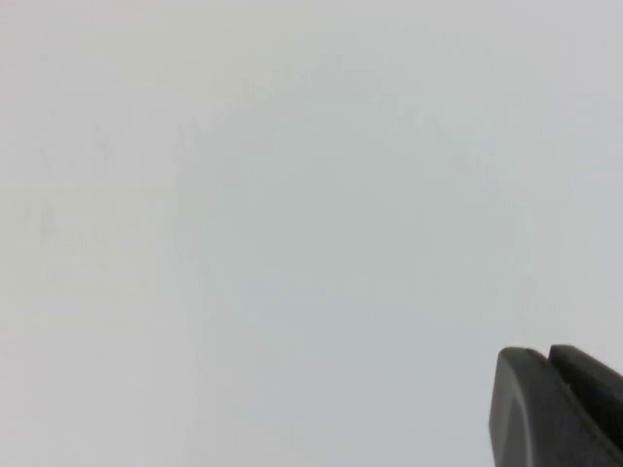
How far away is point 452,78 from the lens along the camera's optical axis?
0.379 meters

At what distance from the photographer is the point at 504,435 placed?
0.106 metres

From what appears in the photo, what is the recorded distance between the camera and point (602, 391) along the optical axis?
0.094 metres

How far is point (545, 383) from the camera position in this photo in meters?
0.094

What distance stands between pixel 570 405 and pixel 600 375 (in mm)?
15

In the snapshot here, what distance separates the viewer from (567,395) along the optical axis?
90mm

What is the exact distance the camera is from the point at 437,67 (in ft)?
1.245

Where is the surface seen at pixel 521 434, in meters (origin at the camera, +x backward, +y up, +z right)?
(-0.097, -0.032, 0.034)

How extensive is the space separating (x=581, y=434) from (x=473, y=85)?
331 mm

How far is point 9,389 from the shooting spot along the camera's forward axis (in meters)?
0.380

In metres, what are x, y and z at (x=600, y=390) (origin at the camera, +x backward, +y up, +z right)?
(-0.094, -0.024, 0.045)

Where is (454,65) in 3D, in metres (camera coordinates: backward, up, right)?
(-0.379, 0.111, 0.090)

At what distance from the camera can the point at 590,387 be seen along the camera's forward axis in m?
0.095

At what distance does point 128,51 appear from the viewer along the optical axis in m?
0.383
